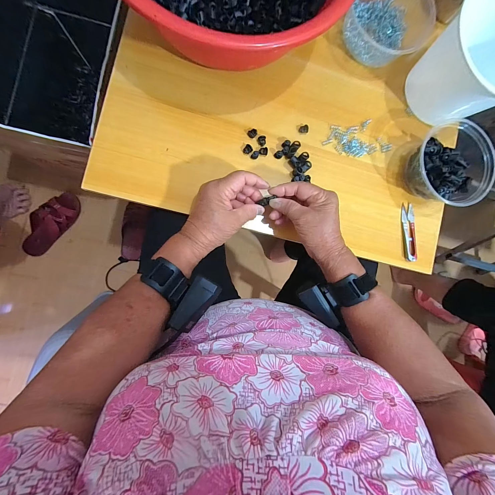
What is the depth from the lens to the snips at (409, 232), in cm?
41.1
